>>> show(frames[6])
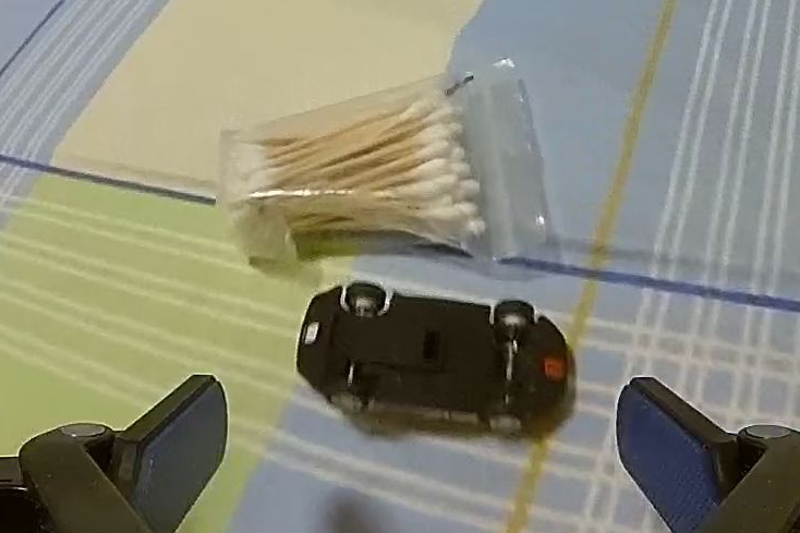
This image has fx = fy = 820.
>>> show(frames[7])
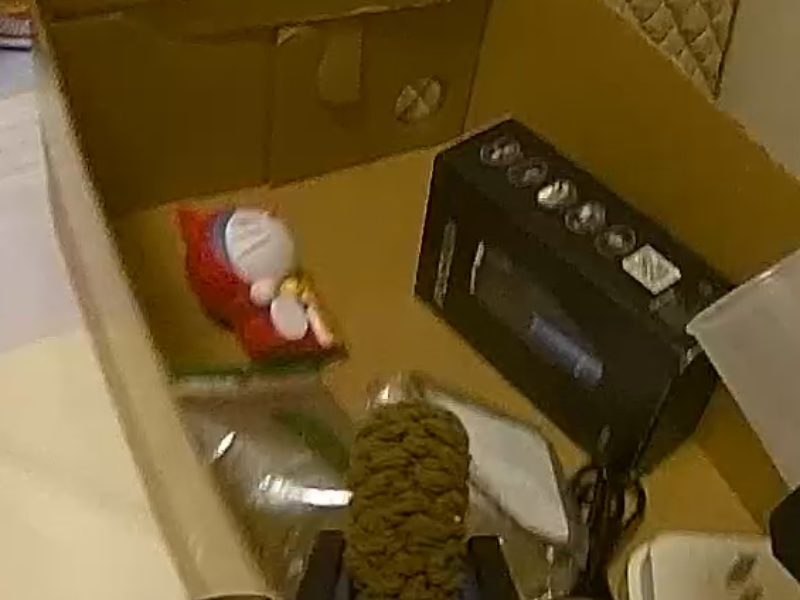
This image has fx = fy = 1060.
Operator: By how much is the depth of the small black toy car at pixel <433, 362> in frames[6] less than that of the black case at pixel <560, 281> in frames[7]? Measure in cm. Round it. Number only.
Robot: 18
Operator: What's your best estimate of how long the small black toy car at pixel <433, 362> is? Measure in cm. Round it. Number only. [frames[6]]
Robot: 7
